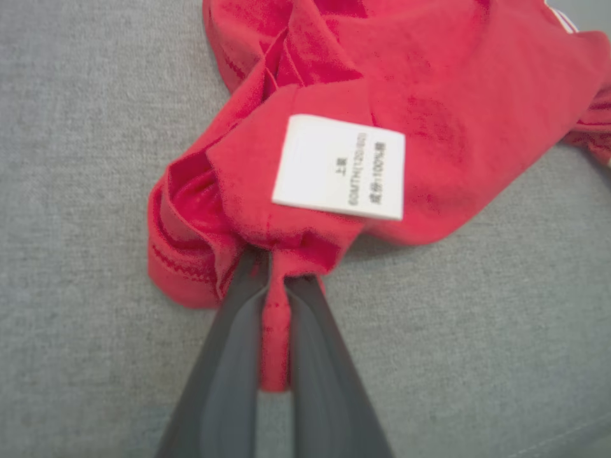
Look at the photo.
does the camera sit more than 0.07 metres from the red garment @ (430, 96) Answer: Yes.
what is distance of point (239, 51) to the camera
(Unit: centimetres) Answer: ~12.8 centimetres.
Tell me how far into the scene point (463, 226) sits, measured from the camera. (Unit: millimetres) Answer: ~153 millimetres.
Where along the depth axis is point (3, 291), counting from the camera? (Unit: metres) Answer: ~0.086 metres.
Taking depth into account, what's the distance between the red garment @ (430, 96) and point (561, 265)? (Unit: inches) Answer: ~4.3 inches.
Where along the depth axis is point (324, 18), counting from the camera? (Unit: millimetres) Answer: ~133 millimetres.
